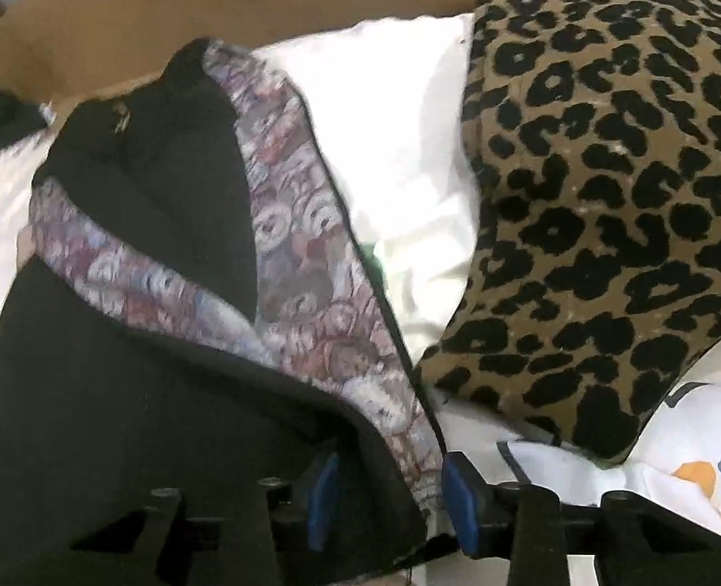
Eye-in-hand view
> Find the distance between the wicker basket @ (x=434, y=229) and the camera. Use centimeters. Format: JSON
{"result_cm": null}
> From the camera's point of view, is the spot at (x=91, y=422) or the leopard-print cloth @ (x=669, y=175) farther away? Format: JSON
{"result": "spot at (x=91, y=422)"}
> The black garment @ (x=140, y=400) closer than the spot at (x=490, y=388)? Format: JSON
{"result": false}
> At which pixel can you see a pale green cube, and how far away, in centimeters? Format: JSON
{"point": null, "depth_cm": null}
